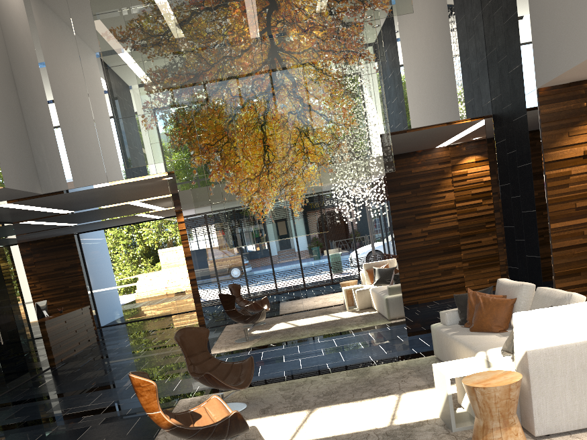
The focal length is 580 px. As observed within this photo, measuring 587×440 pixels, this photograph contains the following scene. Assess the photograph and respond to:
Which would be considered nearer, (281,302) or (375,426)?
(375,426)

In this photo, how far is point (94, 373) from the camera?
952cm

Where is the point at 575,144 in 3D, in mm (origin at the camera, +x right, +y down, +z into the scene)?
(3176, -828, 6844)

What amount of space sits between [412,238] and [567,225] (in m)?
4.41

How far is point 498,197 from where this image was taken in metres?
8.28

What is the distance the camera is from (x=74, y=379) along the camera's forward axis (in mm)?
9268

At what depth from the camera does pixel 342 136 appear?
725 cm

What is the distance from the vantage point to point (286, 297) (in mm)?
8099

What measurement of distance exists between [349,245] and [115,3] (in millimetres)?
4015

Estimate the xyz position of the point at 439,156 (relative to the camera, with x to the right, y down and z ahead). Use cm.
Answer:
(269, -113, 1114)

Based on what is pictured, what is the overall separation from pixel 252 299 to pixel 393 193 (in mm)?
4200

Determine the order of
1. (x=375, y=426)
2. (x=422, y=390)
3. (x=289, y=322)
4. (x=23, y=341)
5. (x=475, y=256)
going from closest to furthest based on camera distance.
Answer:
(x=375, y=426)
(x=422, y=390)
(x=289, y=322)
(x=23, y=341)
(x=475, y=256)

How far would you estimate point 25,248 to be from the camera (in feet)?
55.0

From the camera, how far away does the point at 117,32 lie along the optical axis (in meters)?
7.23

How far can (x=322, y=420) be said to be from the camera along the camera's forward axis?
5.01 metres

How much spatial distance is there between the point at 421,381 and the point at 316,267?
9.08ft

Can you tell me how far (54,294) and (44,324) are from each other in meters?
5.88

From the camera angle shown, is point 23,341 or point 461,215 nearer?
point 23,341

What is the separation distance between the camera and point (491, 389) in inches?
142

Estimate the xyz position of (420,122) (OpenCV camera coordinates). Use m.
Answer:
(1.70, -1.26, 8.20)

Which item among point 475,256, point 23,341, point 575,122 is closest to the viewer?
point 575,122

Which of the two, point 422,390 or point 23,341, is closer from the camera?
point 422,390

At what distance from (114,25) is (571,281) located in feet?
19.8
